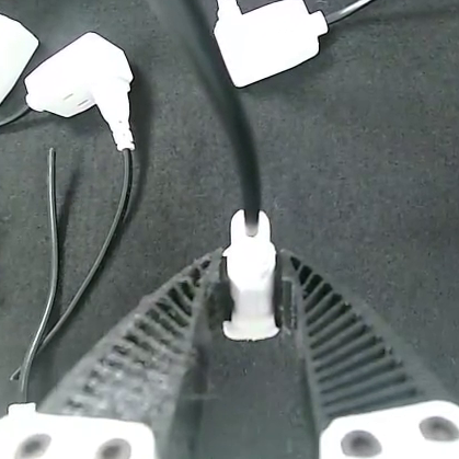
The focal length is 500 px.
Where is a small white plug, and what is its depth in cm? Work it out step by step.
Pixel: (251, 274)
Opposite edges: (228, 274), (274, 274)
Size in pixels = 274 - 228 = 46 px
Physical size ~ 1.2 cm
Depth = focal length * physical size / size in pixels = 500 * 1.2 / 46 = 13.0 cm
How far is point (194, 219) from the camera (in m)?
0.254
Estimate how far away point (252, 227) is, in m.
0.122
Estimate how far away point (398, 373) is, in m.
0.089
